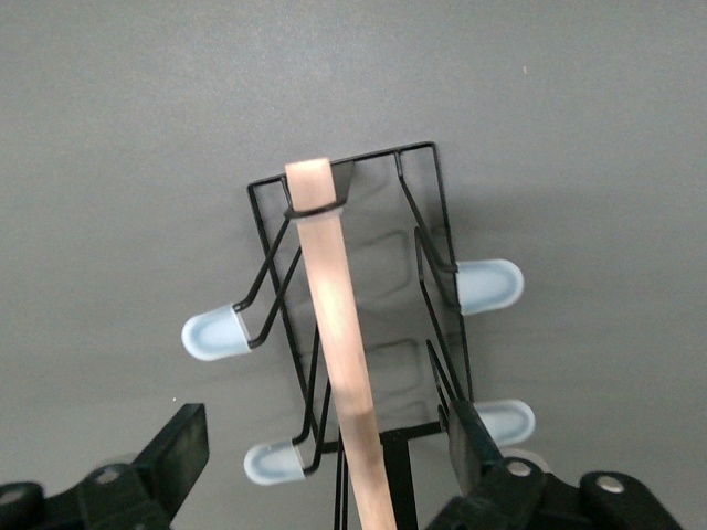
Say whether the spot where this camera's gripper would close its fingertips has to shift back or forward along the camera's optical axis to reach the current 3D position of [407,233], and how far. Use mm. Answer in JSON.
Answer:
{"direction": "forward", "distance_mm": 145}

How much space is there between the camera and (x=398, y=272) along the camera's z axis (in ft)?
1.043

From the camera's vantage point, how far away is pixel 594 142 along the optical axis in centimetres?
29.0

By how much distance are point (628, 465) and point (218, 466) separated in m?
0.354

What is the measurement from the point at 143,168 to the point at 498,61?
0.251 metres

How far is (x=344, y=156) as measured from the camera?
294mm

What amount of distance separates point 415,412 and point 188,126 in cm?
27.7

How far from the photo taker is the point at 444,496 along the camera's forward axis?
37.7 centimetres

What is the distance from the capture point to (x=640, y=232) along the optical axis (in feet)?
1.008

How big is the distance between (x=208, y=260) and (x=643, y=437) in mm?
384

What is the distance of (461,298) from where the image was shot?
164 mm

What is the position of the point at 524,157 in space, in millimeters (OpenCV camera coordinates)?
(115, -77, 293)

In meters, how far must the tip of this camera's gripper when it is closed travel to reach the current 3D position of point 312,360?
0.176

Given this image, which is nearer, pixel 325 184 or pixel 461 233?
pixel 325 184

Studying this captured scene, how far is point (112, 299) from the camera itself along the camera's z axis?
12.83 inches

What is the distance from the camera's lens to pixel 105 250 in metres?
0.315

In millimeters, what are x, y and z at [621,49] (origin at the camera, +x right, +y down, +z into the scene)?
(170, -142, 273)

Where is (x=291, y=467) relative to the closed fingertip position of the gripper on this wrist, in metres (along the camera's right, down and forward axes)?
(-0.017, 0.021, 0.015)

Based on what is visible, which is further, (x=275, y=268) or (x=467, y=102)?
(x=275, y=268)

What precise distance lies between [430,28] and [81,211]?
272mm

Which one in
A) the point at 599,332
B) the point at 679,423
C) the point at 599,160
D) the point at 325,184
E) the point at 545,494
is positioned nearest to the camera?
the point at 545,494

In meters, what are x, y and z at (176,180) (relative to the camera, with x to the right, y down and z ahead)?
(-0.127, -0.063, 0.300)

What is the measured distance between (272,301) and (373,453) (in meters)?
0.188

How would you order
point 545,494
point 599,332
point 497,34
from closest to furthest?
point 545,494 < point 497,34 < point 599,332

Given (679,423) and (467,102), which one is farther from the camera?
(679,423)

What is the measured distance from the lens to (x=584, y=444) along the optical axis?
36.0cm

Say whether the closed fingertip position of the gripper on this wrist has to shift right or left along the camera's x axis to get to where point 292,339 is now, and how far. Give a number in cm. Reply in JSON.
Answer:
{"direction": "left", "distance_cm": 4.0}
